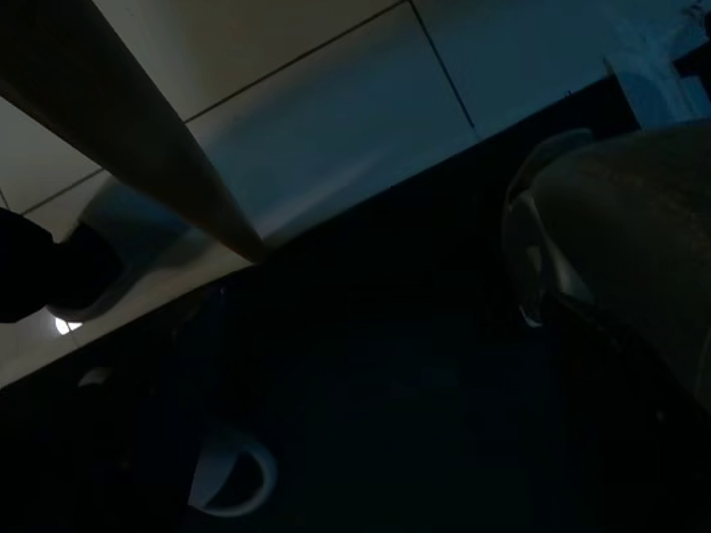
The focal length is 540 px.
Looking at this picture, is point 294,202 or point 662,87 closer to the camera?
point 662,87

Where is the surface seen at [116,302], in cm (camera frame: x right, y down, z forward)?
(-34.5, 5.1, 77.9)

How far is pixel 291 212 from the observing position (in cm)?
71.0

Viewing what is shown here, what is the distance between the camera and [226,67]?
2.399 feet

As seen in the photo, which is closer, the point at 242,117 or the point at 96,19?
the point at 96,19

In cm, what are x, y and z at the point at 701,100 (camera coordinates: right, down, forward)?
(34.3, -16.5, 53.2)

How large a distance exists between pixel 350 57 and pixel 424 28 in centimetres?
9.8

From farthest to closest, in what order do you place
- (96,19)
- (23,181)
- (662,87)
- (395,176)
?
(23,181)
(395,176)
(662,87)
(96,19)

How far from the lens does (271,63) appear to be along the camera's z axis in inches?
27.95

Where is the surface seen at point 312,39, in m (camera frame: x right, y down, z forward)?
(-0.055, -0.294, 0.690)

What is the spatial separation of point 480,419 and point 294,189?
14.32 inches

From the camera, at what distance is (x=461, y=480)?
2.094ft

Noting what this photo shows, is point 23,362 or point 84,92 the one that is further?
point 23,362

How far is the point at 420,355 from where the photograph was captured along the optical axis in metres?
0.646

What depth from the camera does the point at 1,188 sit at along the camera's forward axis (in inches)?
30.85

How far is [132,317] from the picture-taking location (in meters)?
0.776

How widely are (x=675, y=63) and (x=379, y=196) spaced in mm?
341

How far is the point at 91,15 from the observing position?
18.1cm

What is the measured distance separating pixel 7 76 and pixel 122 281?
657mm

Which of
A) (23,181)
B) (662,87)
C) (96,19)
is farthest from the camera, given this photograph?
(23,181)

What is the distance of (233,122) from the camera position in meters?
0.727

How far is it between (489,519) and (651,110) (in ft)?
1.578

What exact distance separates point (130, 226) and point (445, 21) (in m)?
0.506
